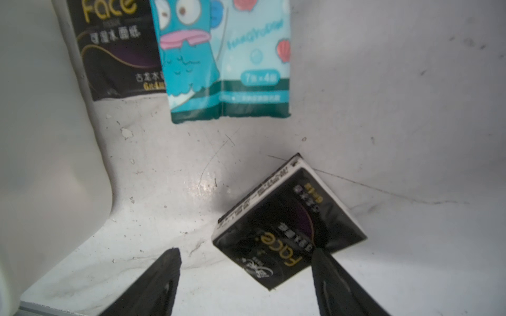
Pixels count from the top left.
Question: fingertip offset to the teal packet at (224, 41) in gripper frame?
Answer: 0.9 cm to the left, 9.4 cm up, 1.2 cm forward

